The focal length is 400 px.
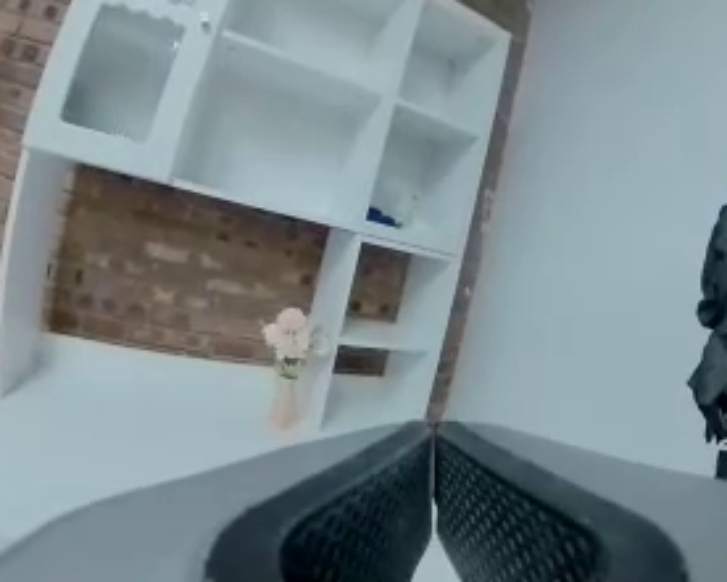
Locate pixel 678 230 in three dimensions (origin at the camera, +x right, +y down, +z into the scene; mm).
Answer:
(728, -123, 745)

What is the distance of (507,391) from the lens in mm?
1203

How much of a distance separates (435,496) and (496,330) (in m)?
1.25

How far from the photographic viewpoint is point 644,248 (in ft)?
2.71

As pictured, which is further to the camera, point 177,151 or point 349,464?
point 177,151

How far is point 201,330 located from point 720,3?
165.8cm

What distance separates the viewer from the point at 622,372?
0.85 m

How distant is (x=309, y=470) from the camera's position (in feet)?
0.30

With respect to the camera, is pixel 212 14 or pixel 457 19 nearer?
pixel 212 14

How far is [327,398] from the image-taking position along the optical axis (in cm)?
112.3

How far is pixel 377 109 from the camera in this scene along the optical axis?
0.85m

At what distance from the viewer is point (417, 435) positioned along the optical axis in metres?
0.11

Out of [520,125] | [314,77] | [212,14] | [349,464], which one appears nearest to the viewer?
[349,464]

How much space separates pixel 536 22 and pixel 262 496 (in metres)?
1.73

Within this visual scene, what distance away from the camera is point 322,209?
107.0 cm

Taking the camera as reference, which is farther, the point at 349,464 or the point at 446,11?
the point at 446,11

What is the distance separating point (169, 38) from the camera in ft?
2.15

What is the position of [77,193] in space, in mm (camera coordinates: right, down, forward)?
(-738, -225, 913)

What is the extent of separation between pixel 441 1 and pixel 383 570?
1098mm

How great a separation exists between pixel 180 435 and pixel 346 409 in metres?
0.44

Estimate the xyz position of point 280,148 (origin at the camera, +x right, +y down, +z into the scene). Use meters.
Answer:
(-0.224, -0.366, 0.999)

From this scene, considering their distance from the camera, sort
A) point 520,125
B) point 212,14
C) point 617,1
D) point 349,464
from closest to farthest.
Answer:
point 349,464 → point 212,14 → point 617,1 → point 520,125

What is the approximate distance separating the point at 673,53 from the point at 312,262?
46.58 inches
